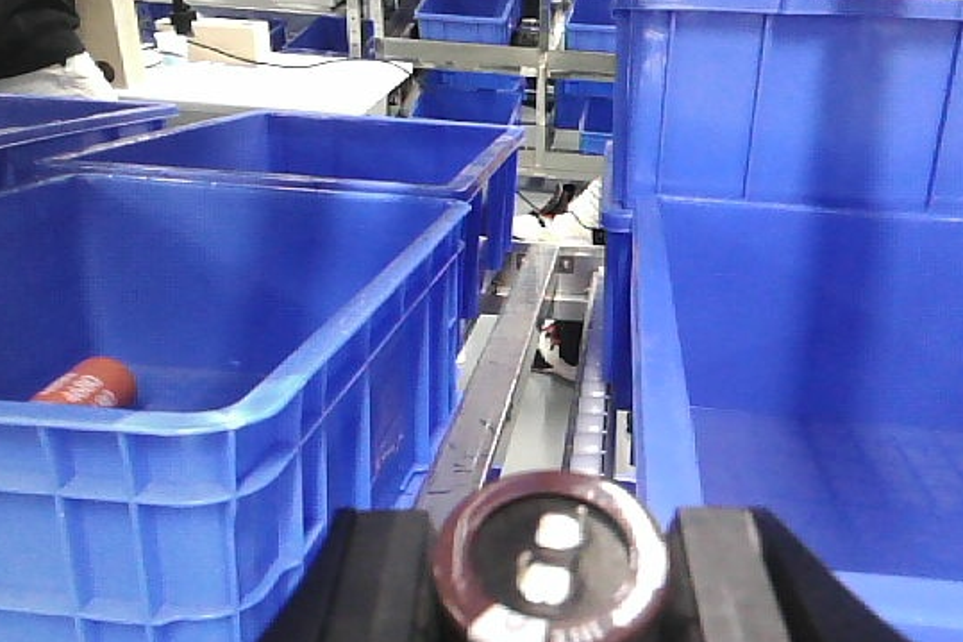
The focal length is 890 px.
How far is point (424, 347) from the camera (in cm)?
54.9
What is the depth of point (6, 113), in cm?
89.5
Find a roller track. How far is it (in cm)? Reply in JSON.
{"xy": [592, 401], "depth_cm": 68.0}
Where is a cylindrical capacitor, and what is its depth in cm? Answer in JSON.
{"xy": [547, 596], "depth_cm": 9.5}
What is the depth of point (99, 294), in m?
0.707
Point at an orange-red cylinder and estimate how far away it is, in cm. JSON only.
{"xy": [86, 385], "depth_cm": 61.2}
